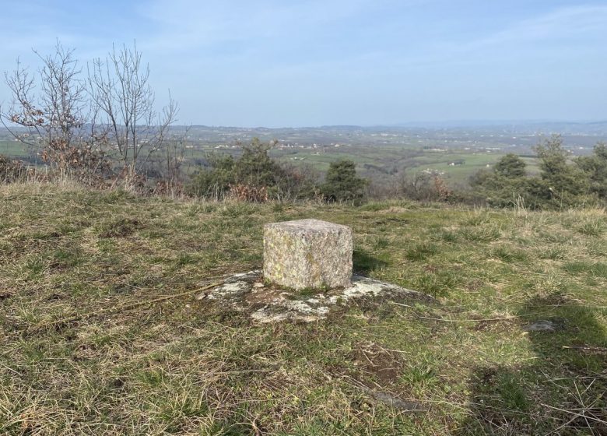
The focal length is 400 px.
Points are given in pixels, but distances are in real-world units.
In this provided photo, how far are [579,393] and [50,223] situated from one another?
6526 mm

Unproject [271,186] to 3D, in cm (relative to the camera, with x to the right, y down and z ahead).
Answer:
(-241, -235, 2967)

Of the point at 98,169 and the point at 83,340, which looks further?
the point at 98,169

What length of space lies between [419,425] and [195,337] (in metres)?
1.64

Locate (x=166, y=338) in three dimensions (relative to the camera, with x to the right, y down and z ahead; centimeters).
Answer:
(-102, 90, 298)

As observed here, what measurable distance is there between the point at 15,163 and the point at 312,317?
12803mm

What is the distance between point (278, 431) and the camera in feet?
6.87

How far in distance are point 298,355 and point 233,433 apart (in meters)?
0.78

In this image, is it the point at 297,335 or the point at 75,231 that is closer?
the point at 297,335

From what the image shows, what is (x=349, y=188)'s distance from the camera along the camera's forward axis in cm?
3088

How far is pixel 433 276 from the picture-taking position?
14.3ft

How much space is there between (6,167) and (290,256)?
12395 mm

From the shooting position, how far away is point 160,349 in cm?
280

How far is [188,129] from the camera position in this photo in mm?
15641

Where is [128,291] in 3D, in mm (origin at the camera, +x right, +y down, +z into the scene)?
(-1690, 711, 3848)

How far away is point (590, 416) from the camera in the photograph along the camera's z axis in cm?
227

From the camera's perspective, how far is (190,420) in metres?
2.13

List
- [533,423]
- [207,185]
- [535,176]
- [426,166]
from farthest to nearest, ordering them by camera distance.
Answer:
[426,166]
[535,176]
[207,185]
[533,423]

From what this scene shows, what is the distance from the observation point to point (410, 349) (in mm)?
2877

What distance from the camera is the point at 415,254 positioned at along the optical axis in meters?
5.22

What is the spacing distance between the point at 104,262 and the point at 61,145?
887cm

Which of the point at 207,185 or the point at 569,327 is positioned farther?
the point at 207,185

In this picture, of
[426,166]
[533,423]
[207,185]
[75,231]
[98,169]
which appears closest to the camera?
[533,423]
